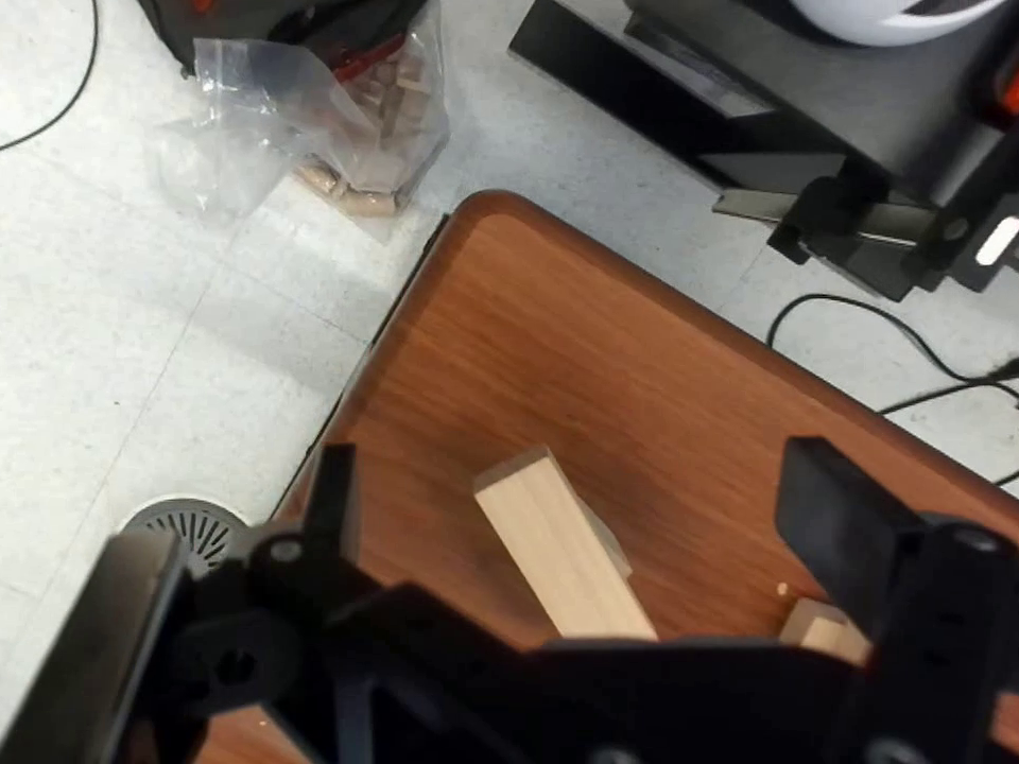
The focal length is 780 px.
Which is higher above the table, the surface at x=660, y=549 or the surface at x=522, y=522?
the surface at x=522, y=522

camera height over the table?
approximately 0.293 metres

